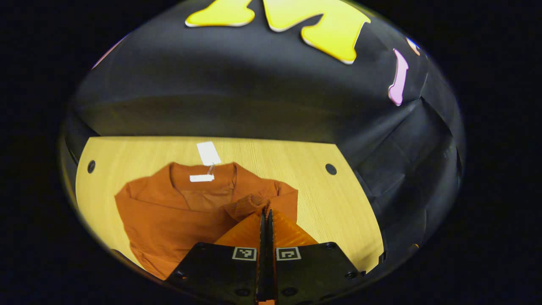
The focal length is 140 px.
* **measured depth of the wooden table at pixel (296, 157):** 41.4 cm
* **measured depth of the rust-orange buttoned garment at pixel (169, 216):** 17.1 cm
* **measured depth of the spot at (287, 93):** 26.0 cm
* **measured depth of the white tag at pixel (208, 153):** 31.8 cm
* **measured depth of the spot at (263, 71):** 20.2 cm
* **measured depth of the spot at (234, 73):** 19.3 cm
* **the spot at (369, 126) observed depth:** 43.6 cm
